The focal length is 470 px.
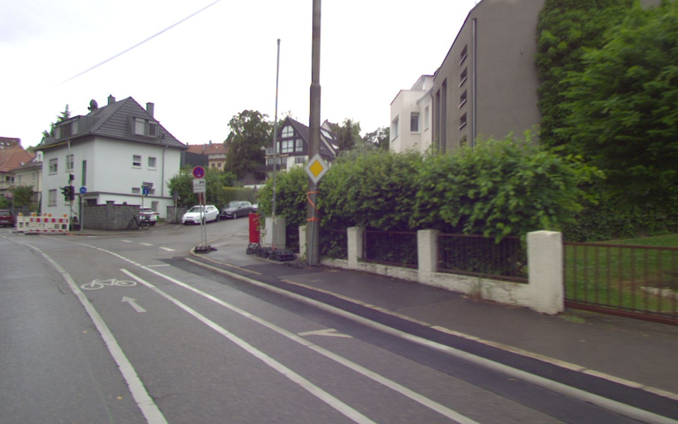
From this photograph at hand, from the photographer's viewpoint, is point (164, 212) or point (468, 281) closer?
point (468, 281)

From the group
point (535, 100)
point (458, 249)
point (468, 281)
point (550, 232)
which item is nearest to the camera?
point (550, 232)

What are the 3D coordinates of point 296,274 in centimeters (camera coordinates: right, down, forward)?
(-98, 139, 1067)

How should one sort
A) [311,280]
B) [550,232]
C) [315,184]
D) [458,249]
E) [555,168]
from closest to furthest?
[550,232], [555,168], [458,249], [311,280], [315,184]

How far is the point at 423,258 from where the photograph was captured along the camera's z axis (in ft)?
29.6

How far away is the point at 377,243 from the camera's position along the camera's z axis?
11166 mm

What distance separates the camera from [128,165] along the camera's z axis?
135ft

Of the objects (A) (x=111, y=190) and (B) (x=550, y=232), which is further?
(A) (x=111, y=190)

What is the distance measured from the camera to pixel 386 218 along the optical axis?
10.0 meters

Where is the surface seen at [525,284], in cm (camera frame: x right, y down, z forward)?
(286, 109, 721)

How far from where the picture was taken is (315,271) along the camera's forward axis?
11.3 m

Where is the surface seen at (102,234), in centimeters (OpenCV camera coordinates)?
(-1505, 140, 2954)

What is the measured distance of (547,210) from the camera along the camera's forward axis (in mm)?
7214

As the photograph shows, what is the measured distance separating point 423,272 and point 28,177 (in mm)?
73637

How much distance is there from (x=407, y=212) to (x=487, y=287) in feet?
8.29

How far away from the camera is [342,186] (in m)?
11.2

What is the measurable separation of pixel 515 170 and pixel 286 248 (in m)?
7.72

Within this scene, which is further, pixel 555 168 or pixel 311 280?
pixel 311 280

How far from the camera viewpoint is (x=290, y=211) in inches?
536

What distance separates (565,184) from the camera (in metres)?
7.64

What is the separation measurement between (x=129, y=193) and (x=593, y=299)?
40432 mm

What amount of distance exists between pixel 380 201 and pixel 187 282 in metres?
4.48

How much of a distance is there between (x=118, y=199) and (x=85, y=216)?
143 inches
